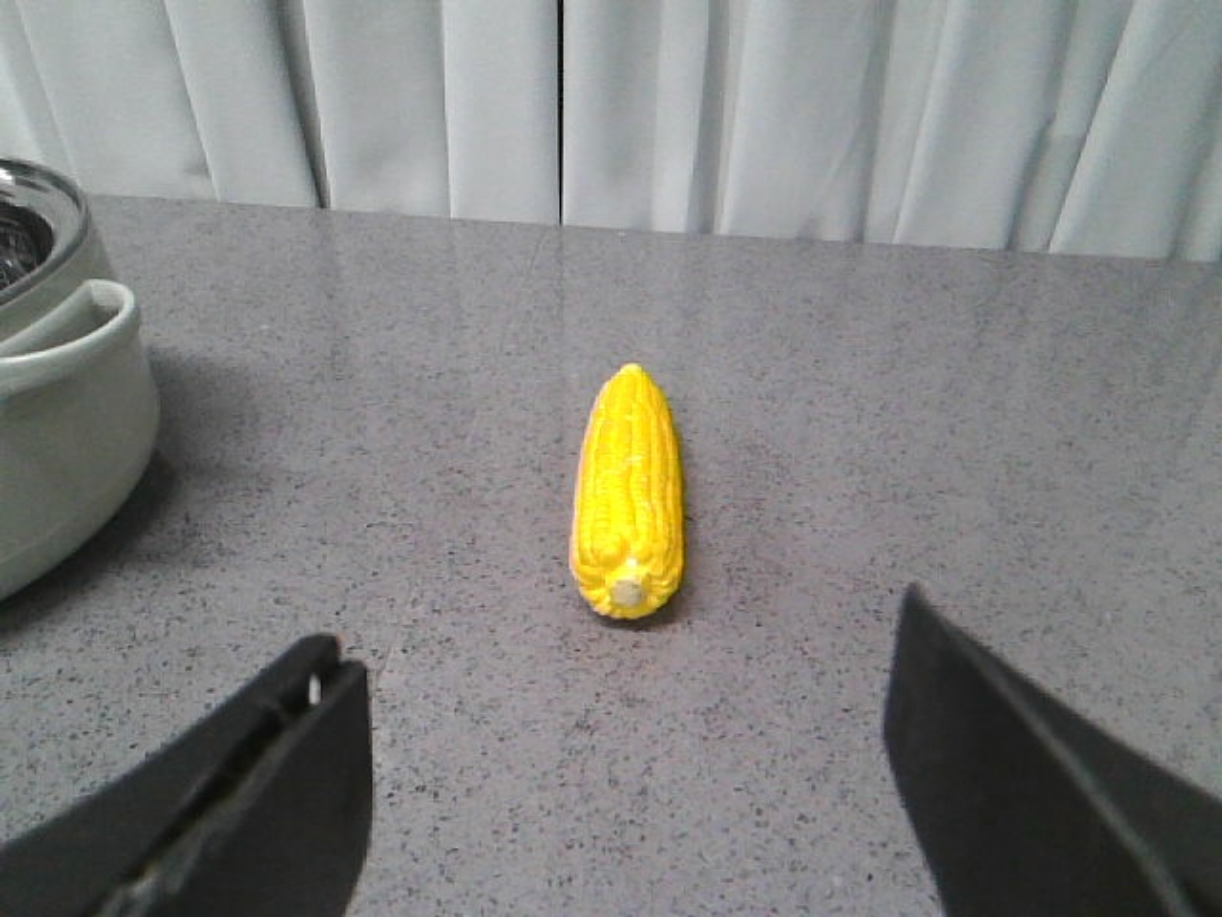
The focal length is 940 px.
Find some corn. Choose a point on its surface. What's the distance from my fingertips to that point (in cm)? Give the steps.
Where the fingertips would meet: at (629, 694), depth: about 11.7 cm
Corn: at (625, 545), depth: about 38.5 cm
Ahead = object depth - fingertip depth = 38.5 - 11.7 = 26.8 cm
Right of the fingertips: about 0.5 cm
Down from the fingertips: about 1.3 cm
Straight-line distance = sqrt(ahead^2 + right^2 + down^2) = sqrt(26.8^2 + 0.5^2 + 1.3^2) = 26.8 cm
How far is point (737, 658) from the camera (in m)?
0.394
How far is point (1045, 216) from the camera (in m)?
0.728
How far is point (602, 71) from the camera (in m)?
0.689
